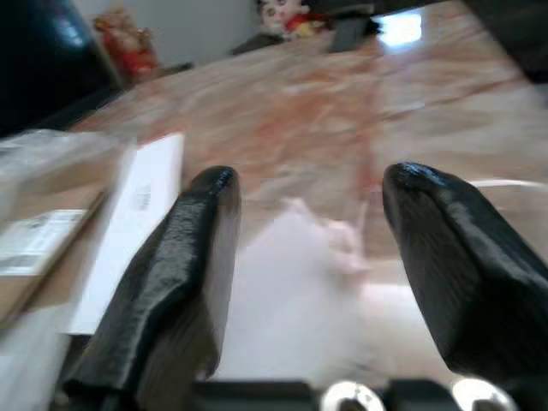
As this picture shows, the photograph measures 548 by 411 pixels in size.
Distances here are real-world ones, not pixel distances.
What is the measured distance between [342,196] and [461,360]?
8.59 inches

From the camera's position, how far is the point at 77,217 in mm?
370

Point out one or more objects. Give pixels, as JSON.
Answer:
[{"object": "small white box", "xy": [291, 265]}]

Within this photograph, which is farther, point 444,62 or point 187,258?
point 444,62

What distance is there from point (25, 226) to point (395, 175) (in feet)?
1.392

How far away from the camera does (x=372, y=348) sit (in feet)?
0.548

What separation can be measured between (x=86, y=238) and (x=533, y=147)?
0.395m

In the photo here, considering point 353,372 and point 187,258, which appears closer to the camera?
point 187,258

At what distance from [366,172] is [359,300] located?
0.448ft

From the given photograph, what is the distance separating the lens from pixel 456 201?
2.65 inches

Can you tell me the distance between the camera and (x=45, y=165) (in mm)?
447

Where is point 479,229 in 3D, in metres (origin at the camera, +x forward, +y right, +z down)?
(0.061, 0.036, 0.005)

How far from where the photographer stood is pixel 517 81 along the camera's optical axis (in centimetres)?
35.2

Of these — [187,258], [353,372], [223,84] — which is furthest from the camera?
[223,84]

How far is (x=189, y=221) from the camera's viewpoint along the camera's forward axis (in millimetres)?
65

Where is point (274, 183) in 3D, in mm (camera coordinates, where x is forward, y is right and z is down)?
(328, 1, -17)

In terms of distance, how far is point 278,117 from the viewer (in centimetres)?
46.4

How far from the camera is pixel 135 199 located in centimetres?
29.8
